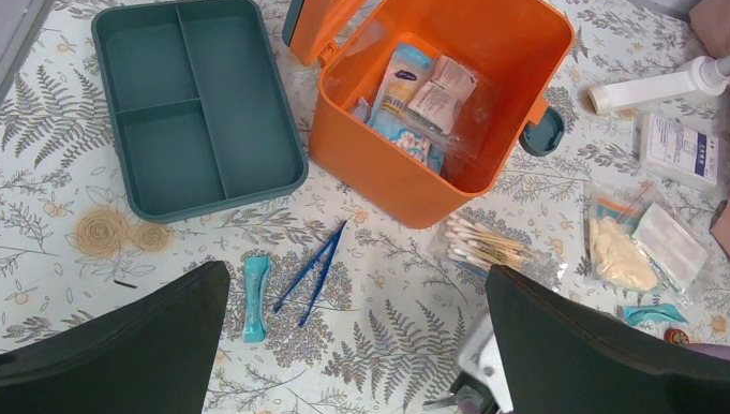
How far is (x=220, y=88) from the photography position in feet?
1.506

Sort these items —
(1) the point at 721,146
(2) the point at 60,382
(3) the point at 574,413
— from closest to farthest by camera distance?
(2) the point at 60,382
(3) the point at 574,413
(1) the point at 721,146

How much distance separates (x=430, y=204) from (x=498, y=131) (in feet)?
0.370

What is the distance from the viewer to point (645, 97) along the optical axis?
56.2 cm

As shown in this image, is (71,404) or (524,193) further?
(524,193)

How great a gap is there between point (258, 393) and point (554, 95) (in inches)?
18.23

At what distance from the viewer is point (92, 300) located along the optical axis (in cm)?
37.9

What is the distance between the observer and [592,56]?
0.589m

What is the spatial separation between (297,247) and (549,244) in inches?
10.54

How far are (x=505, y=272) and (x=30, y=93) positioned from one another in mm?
465

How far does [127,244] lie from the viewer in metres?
0.398

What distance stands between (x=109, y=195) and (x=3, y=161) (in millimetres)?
92

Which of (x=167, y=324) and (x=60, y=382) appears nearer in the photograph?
(x=60, y=382)

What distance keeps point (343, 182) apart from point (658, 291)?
370 mm

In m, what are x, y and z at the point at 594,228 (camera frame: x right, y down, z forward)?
(0.252, 0.024, 0.502)

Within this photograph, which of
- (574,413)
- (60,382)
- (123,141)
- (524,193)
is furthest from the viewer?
(524,193)

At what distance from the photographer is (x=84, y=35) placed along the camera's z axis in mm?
447

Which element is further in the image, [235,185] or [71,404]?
[235,185]

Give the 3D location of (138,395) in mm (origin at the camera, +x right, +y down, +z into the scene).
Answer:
(-45, 37, 90)

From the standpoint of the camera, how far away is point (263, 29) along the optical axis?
18.30 inches

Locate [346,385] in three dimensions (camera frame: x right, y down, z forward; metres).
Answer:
(-0.016, 0.158, 0.403)

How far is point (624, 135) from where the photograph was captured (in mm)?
561

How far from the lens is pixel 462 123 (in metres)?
0.489
